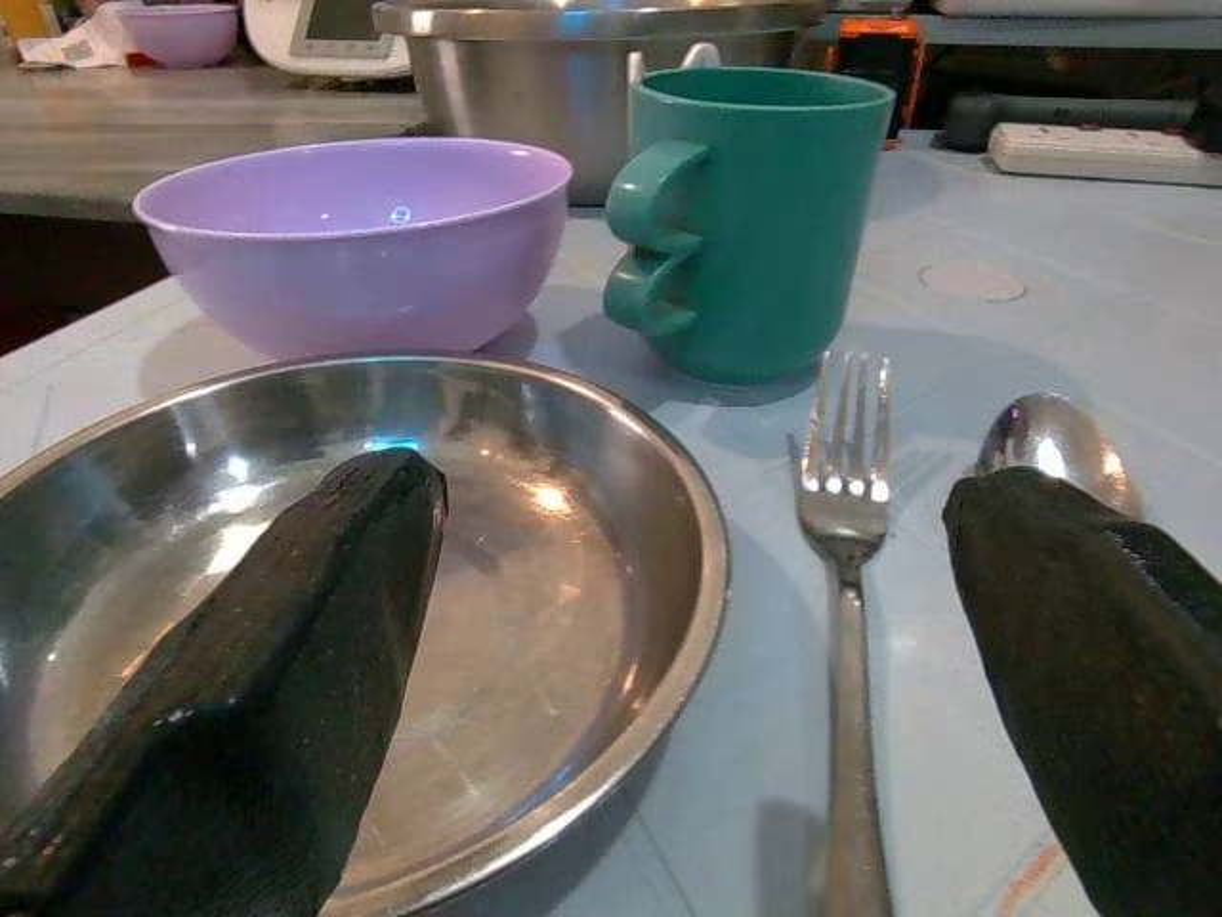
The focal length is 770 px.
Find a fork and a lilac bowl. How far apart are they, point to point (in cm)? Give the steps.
Fork: at (842, 491), depth: about 20.5 cm
Lilac bowl: at (413, 243), depth: about 20.7 cm
Gap across the image: about 13.3 cm
Depth gap = 20.7 - 20.5 = 0.2 cm
Straight-line distance = sqrt(gap across the image^2 + depth gap^2) = sqrt(13.3^2 + 0.2^2) = 13.3 cm
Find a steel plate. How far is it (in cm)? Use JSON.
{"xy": [575, 612], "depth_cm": 17.1}
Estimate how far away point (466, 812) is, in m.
0.134
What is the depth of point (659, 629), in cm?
15.8
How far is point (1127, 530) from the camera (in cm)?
7.4
